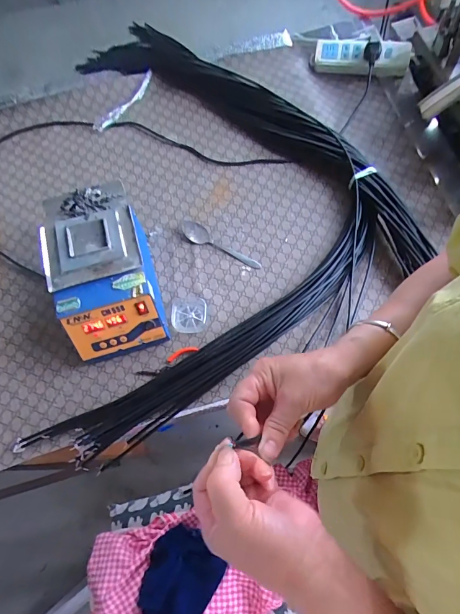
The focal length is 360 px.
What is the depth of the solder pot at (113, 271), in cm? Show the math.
Edges: (78, 189), (119, 355)
True span ≈ 26.7 cm
Span in the image = √((119 - 78)² + (355 - 189)²) = 171 px
Distance from the camera = focal length · true span / span in the image = 360 · 26.7 / 171 = 56.2 cm
